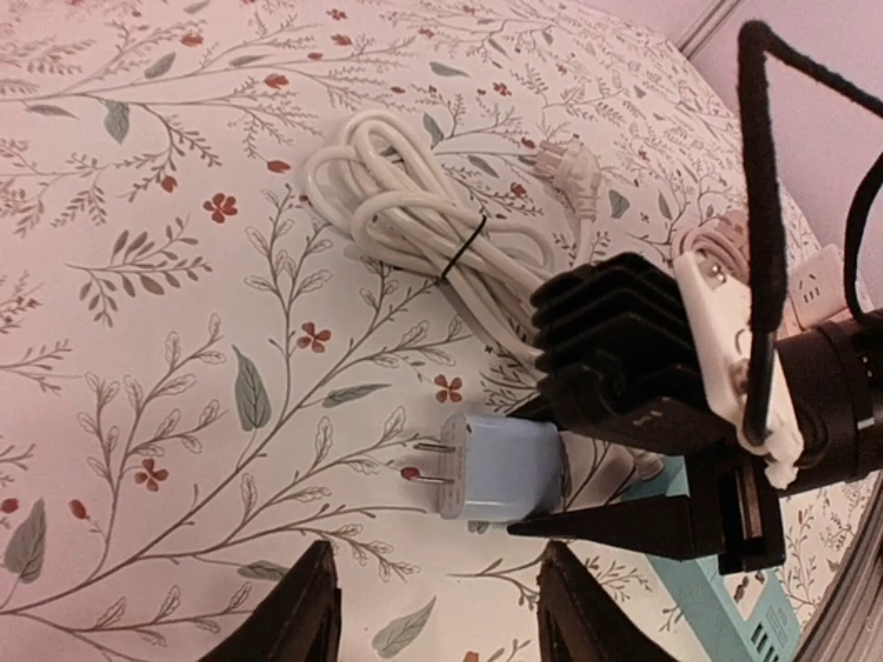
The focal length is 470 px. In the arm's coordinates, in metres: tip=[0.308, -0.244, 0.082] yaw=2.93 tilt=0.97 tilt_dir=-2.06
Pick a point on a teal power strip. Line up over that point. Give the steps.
Teal power strip: at (740, 617)
Where the gripper would land: (357, 557)
Offset right in the image ≈ 0.186 m
Offset up in the image ≈ -0.048 m
Image right, in the arm's axes = (cos(yaw), sin(yaw)) = (cos(2.93), sin(2.93)) = (-0.978, 0.210)
Image up, in the arm's axes = (-sin(yaw), cos(yaw)) = (-0.210, -0.978)
Move = offset right × image right + offset up × image up = 0.186 × (-0.978, 0.210) + (-0.048) × (-0.210, -0.978) = (-0.172, 0.086) m
Target = tip + move = (0.308, -0.244) + (-0.172, 0.086) = (0.136, -0.158) m
Length of the move = √((-0.172)² + 0.086²) = 0.192 m
Already lined up (within 0.02 m)? 0.192 ≥ 0.02, so no
